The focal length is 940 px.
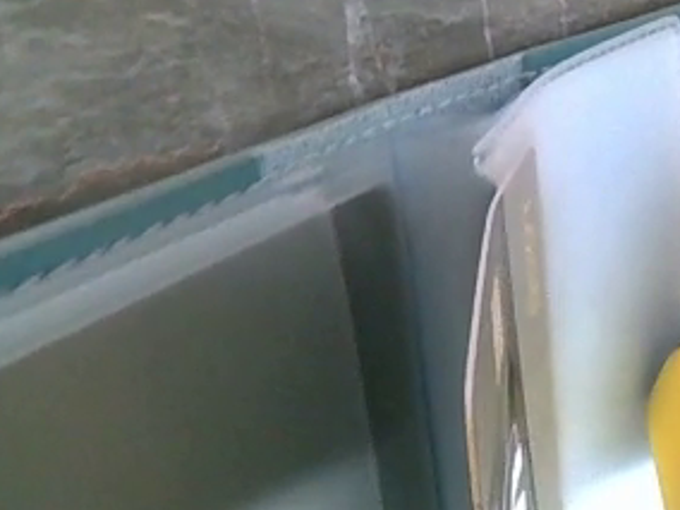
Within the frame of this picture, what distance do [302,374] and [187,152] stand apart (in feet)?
0.10

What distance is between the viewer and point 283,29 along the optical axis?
0.10 m

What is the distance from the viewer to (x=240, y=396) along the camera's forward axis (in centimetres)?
10.9

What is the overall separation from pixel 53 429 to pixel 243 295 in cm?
2.4

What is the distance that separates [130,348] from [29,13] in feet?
0.11

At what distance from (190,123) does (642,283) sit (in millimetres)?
79

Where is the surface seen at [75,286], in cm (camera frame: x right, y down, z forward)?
(-2.5, 0.3, 9.5)

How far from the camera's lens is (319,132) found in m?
0.11

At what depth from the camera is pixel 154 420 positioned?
0.10 metres

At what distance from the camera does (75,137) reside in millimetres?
93

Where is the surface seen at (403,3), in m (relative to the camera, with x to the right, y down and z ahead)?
(0.008, -0.030, 0.111)

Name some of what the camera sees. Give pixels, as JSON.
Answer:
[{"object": "clear sleeve", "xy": [499, 319]}]

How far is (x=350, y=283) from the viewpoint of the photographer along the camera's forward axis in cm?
11.5

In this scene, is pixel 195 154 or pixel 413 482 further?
pixel 413 482

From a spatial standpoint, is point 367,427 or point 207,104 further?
point 367,427

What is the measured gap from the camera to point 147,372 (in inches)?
4.00

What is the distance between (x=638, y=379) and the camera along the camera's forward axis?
14.9 cm
